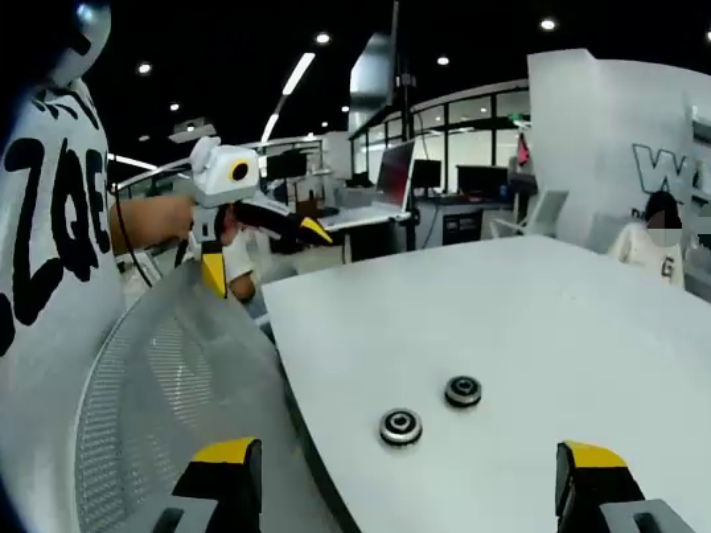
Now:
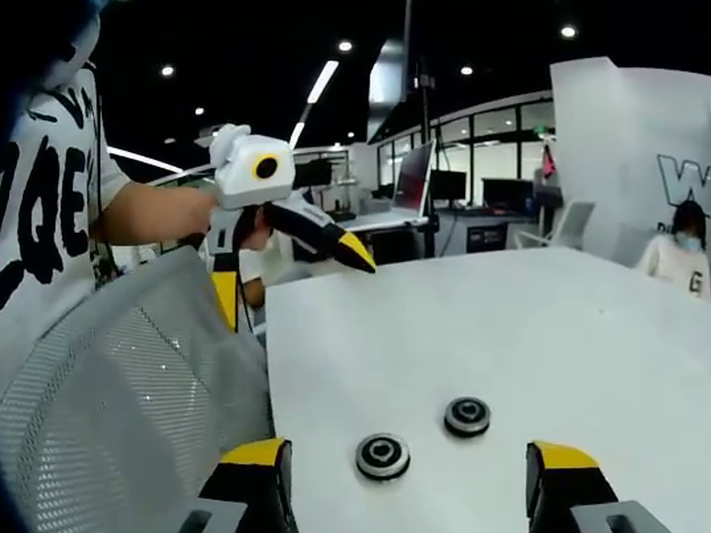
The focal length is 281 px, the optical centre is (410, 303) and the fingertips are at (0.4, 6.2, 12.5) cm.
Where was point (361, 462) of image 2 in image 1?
[384, 431]
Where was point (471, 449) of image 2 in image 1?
[469, 418]
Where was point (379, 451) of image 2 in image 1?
[399, 422]
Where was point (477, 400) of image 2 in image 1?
[471, 377]
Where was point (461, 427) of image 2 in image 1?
[459, 400]
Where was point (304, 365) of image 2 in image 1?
[314, 353]
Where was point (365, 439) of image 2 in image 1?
[386, 413]
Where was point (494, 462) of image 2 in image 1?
[489, 429]
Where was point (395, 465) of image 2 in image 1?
[411, 433]
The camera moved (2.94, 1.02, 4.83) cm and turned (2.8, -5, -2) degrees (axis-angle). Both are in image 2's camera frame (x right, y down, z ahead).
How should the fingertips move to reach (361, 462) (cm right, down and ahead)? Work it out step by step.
In image 1: (384, 431)
Lens distortion: too large to triangulate
Depth by eye ~ 19.2 cm
Right of the camera ~ -3.8 cm
Down from the camera ~ 12.4 cm
Offset = (right, down, depth) - fingertips = (-3.8, 12.4, 19.2) - (0.4, 6.2, 12.5) = (-4.2, 6.2, 6.7) cm
If I closed now, would that point be between the fingertips? no
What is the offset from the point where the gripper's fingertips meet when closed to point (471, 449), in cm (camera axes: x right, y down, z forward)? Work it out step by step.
In image 1: (469, 418)
Lens distortion: significant, but it mostly cancels in the depth
Corrected for the turn = (469, 418) rotated by (-2.8, 5, 2) degrees = (492, 440)
Shift in x = 492 - 471 = 21 px
Pixels from centre = 492 - 410 = 82 px
Depth = (focal length * move right - pixels from centre * move ahead) / shift = (281 * 2.94 - 82 * 4.83) / 21 = (826.14 - 396.06) / 21 = 430.08 / 21 = 20.5 cm
Right of the camera ~ 5.0 cm
Down from the camera ~ 11.9 cm
Offset = (right, down, depth) - fingertips = (5.0, 11.9, 20.5) - (0.4, 6.2, 12.5) = (4.6, 5.7, 8.0) cm
If I closed now, would that point be between the fingertips? no
